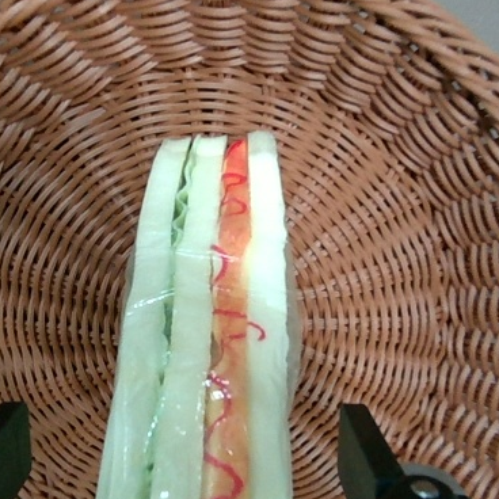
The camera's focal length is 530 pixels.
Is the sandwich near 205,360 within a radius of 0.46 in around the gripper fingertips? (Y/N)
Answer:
N
